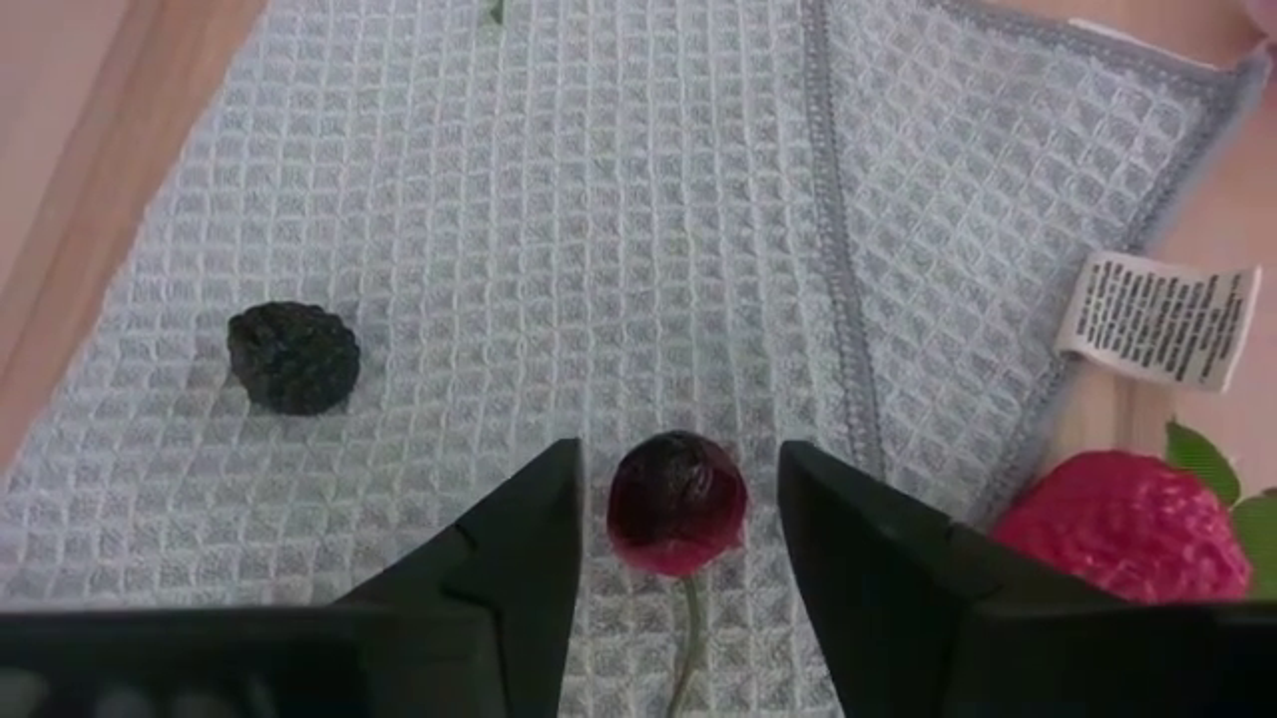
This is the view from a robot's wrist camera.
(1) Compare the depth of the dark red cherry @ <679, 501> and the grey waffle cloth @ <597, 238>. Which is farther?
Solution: the grey waffle cloth
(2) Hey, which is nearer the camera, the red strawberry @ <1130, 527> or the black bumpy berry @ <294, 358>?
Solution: the red strawberry
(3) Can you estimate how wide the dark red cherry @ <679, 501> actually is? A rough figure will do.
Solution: 22mm
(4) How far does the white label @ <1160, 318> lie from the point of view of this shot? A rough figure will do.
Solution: 124mm
